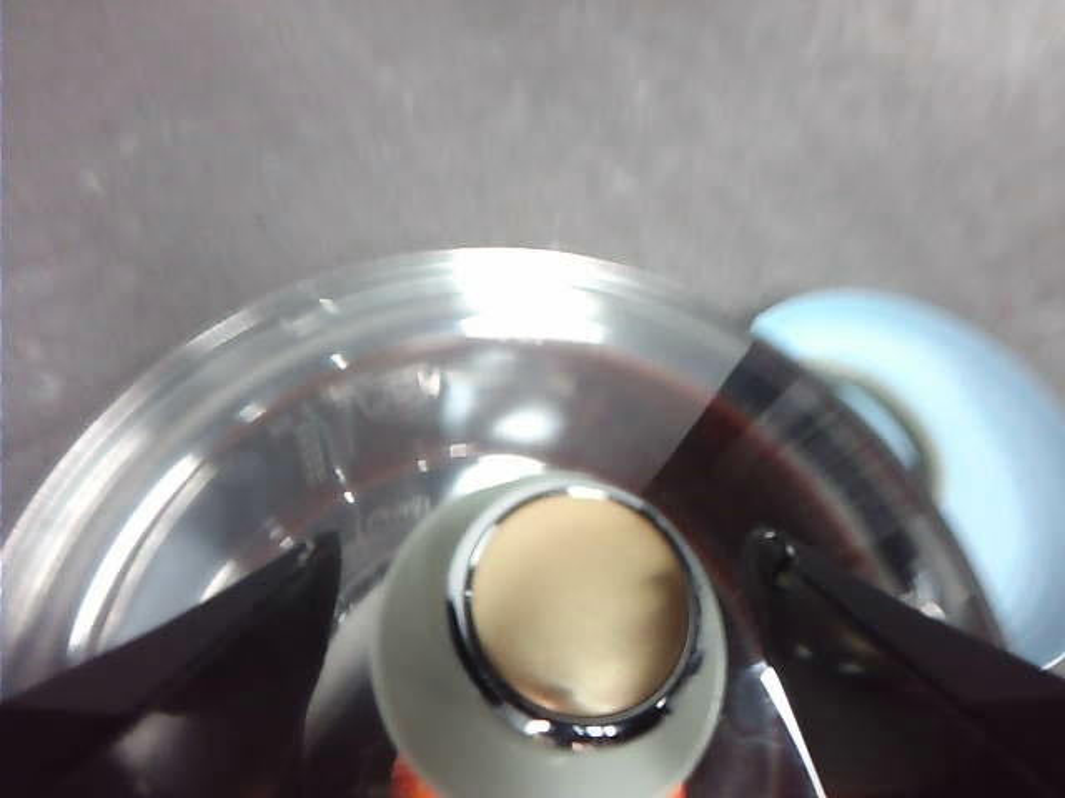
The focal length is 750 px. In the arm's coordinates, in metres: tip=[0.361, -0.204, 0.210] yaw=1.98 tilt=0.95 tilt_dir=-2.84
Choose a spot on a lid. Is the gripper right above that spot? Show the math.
Lid: at (383, 391)
Where the gripper would land: (543, 554)
Offset right in the image ≈ -0.040 m
Offset up in the image ≈ 0.084 m
Image right, in the arm's axes = (cos(yaw), sin(yaw)) = (cos(1.98), sin(1.98)) = (-0.398, 0.917)
Image up, in the arm's axes = (-sin(yaw), cos(yaw)) = (-0.917, -0.398)
Move = offset right × image right + offset up × image up = -0.040 × (-0.398, 0.917) + 0.084 × (-0.917, -0.398) = (-0.061, -0.070) m
Target = tip + move = (0.361, -0.204) + (-0.061, -0.070) = (0.300, -0.274) m
Distance to move = √((-0.061)² + (-0.070)²) = 0.093 m
Lined up (within 0.02 m)? 0.093 ≥ 0.02, so no
